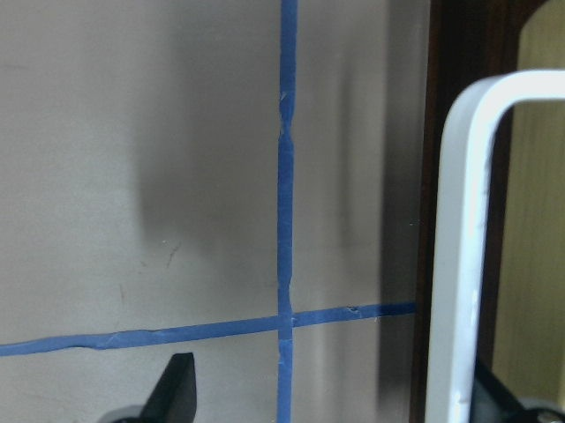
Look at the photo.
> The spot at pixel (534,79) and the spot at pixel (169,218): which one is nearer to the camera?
spot at pixel (534,79)
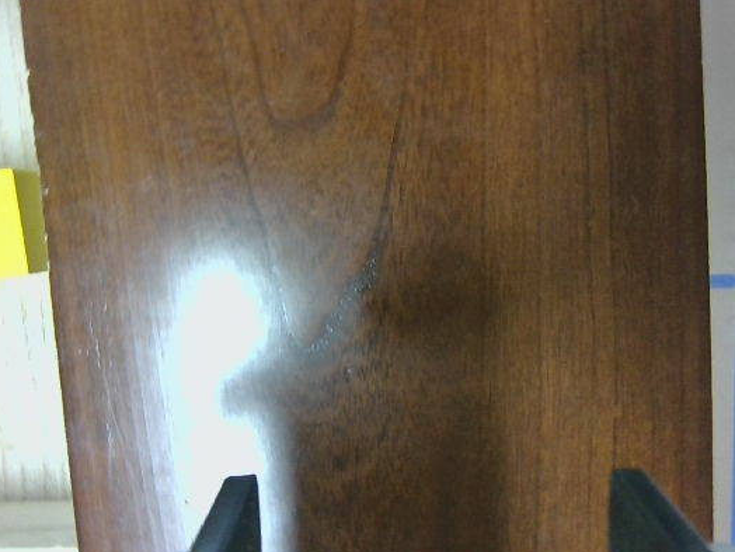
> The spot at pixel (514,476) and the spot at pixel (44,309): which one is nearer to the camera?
spot at pixel (514,476)
